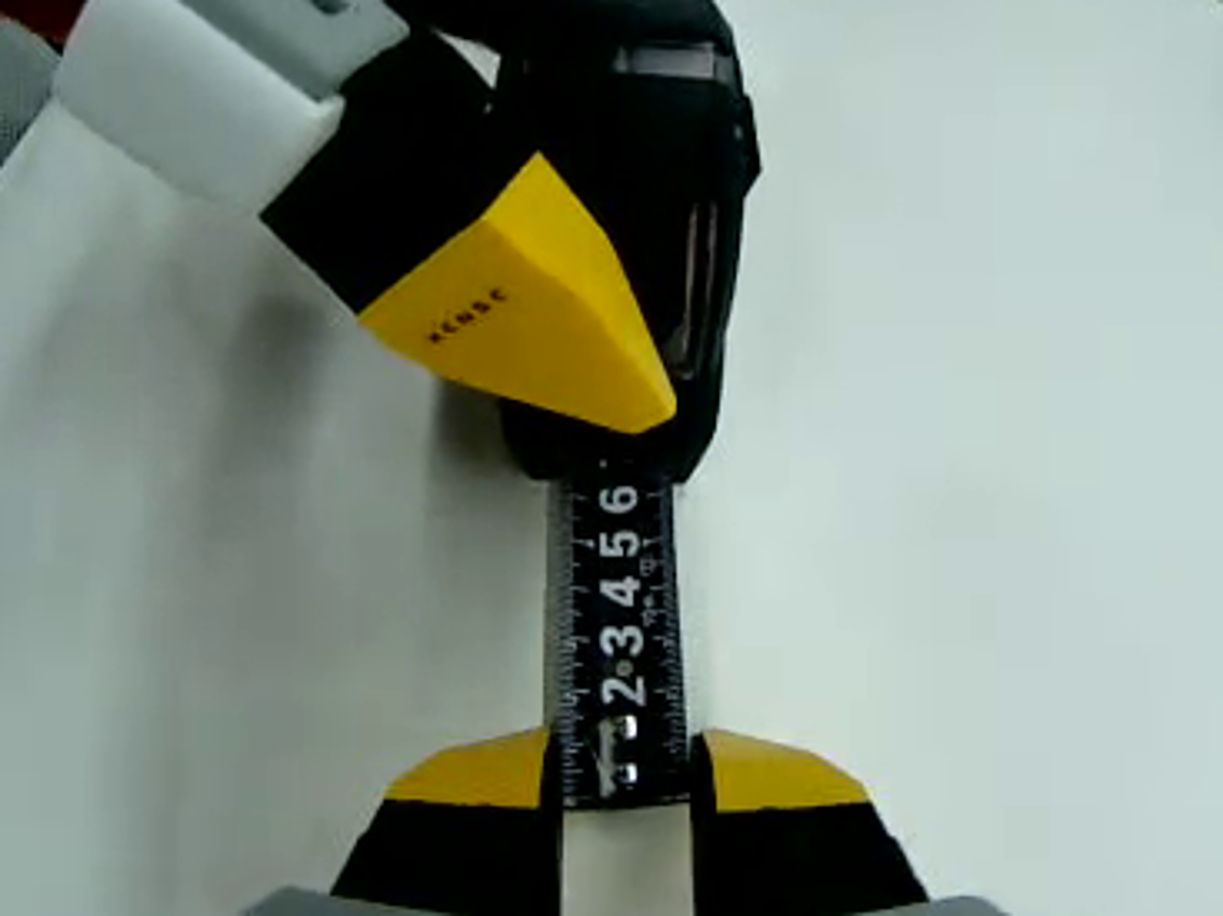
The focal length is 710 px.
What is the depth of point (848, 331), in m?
0.182
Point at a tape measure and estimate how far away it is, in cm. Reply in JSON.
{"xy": [618, 721], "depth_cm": 11.3}
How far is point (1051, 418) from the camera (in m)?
0.171
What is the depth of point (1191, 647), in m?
0.137
